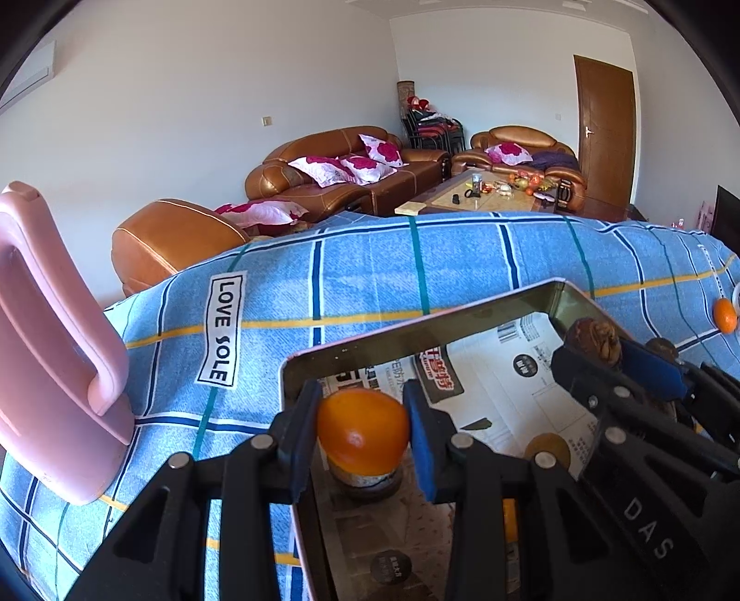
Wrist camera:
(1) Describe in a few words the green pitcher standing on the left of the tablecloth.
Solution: The pitcher is pink, not green.
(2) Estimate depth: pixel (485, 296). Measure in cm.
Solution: 20.0 cm
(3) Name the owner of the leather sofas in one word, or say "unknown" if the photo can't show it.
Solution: Unknown
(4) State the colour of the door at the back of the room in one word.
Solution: Brown
